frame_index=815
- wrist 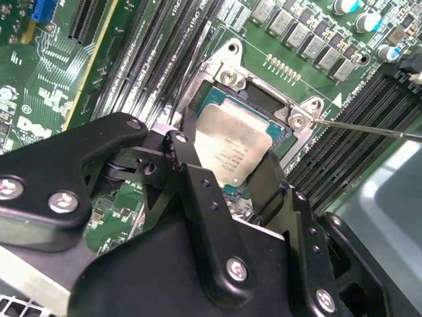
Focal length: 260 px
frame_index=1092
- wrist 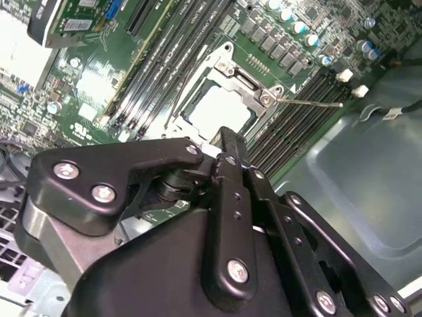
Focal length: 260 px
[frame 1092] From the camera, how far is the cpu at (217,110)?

Around 229 millimetres

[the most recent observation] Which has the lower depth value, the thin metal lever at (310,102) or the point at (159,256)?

The point at (159,256)

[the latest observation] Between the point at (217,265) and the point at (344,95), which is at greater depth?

The point at (344,95)

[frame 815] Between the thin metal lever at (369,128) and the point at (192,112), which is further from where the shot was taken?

The point at (192,112)

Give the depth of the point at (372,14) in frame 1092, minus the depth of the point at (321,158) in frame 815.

41 millimetres

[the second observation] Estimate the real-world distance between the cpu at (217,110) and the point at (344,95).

Around 112 millimetres

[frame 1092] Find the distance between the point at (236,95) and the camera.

Around 225 millimetres

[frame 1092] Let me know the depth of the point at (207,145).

Around 140 millimetres

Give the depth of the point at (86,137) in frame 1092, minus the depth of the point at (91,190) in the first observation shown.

156 millimetres

